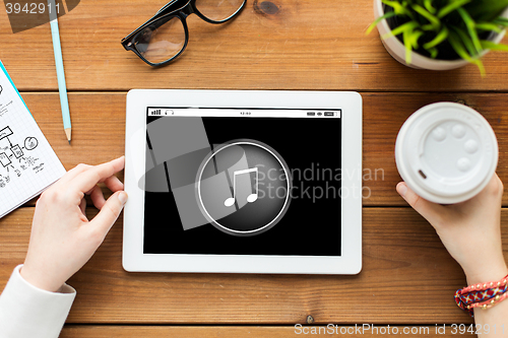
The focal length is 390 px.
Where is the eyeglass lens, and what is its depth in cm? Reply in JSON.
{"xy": [161, 40], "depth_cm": 40.0}
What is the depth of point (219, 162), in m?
0.389
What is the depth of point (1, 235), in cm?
39.9
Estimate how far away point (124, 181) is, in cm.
39.2
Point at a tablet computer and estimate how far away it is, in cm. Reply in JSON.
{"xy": [243, 181], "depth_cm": 38.9}
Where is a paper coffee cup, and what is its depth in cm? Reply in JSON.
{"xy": [446, 152], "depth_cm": 33.7}
